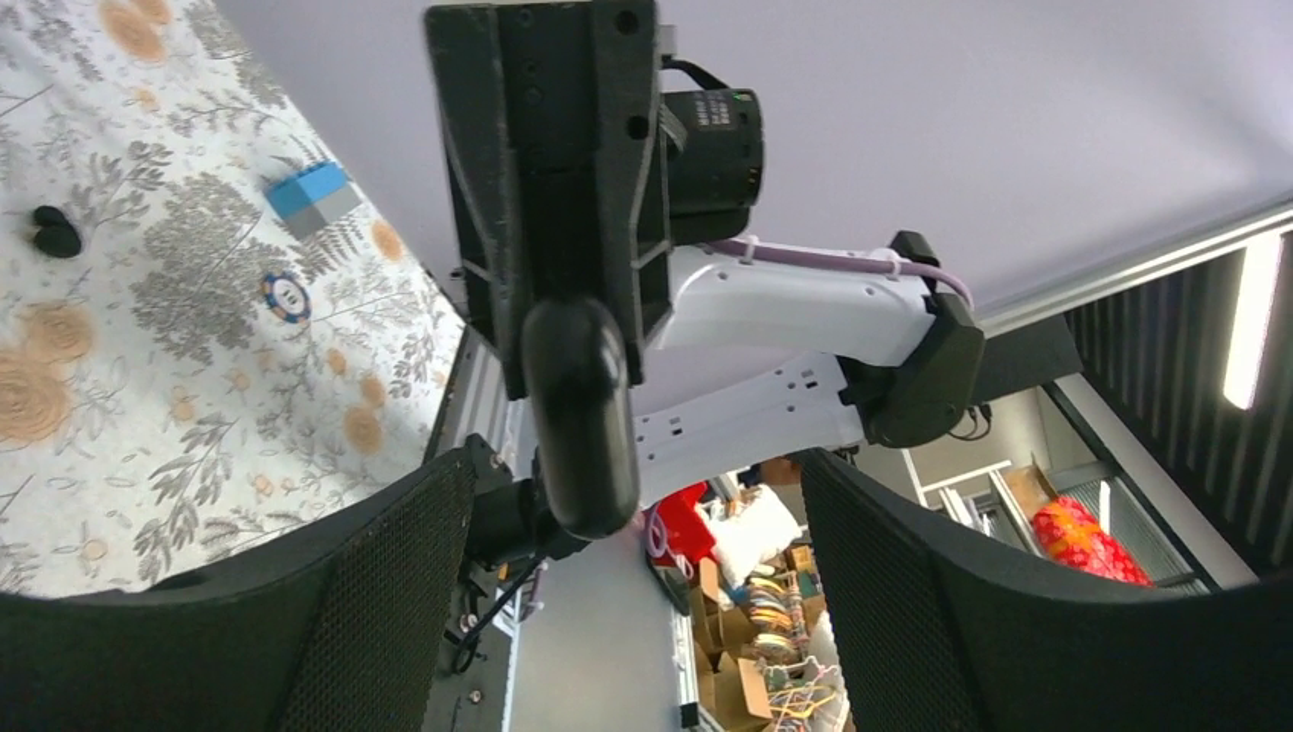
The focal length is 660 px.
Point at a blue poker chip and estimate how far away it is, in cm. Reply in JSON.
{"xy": [284, 293], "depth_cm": 47.1}
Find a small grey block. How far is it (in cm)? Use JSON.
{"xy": [307, 221], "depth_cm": 50.1}
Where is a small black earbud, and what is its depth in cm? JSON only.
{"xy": [55, 240], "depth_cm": 32.5}
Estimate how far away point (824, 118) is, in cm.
66.7
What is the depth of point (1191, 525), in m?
3.63
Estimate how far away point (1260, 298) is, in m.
2.70
